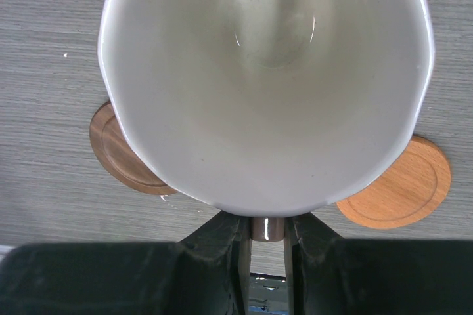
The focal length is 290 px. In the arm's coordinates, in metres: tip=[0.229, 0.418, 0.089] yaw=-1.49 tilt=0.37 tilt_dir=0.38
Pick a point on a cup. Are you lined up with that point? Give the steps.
Cup: at (236, 134)
Going straight down, the gripper lands at: (281, 135)
Gap right in the picture: about -0.009 m
Gap up in the picture: about 0.044 m
Picture right, in the arm's axes = (cos(yaw), sin(yaw)) = (cos(-1.49), sin(-1.49)) = (0.081, -0.997)
Picture up, in the arm's axes = (-sin(yaw), cos(yaw)) = (0.997, 0.081)
Move = gap right * picture right + gap up * picture up = -0.009 * (0.081, -0.997) + 0.044 * (0.997, 0.081) = (0.043, 0.013) m
New position = tip + move = (0.229, 0.418) + (0.043, 0.013) = (0.272, 0.431) m
Distance to move = sqrt(0.043^2 + 0.013^2) = 0.045 m
Lined up (within 0.02 m)? 0.045 >= 0.02, so no
